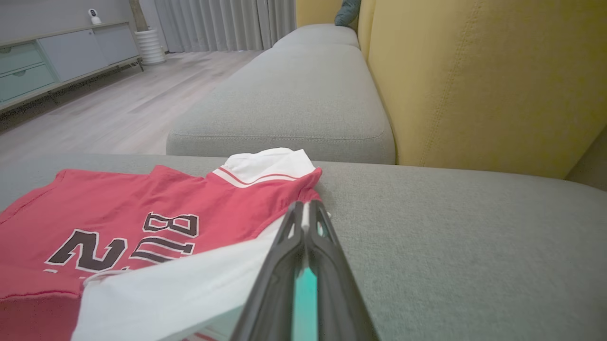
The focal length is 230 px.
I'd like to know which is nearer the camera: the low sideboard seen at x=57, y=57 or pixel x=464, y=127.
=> Pixel x=464, y=127.
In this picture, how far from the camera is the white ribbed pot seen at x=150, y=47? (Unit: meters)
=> 2.740 meters.
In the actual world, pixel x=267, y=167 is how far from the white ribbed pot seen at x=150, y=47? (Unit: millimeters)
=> 3461 millimeters.
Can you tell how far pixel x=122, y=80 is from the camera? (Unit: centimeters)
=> 235.4 centimeters.
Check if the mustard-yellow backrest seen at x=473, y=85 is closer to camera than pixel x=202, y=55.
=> Yes.
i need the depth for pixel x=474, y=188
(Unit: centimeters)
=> 29.7 centimeters.
